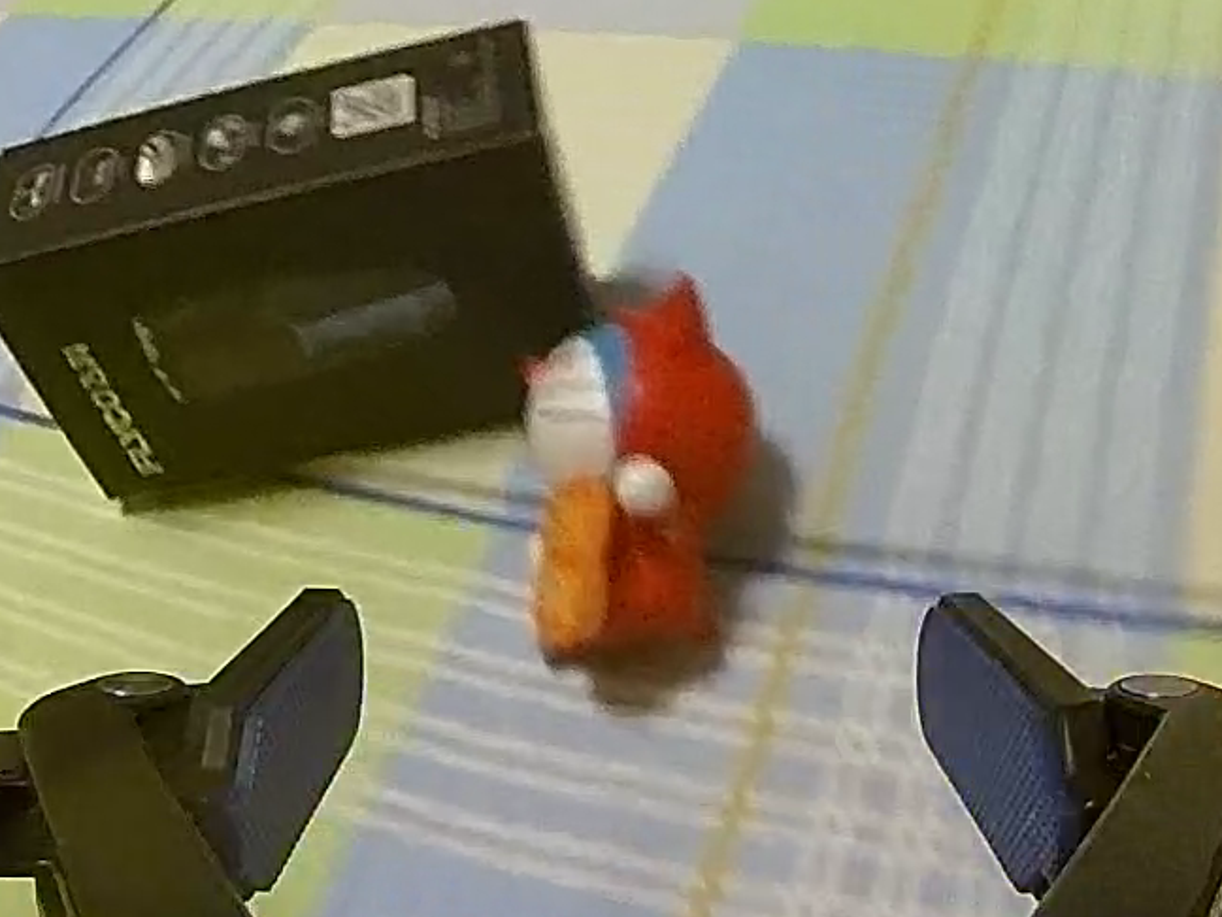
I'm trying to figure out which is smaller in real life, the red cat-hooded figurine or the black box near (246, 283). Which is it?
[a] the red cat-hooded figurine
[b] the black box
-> a
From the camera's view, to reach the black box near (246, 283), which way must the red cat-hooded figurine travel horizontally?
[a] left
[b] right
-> a
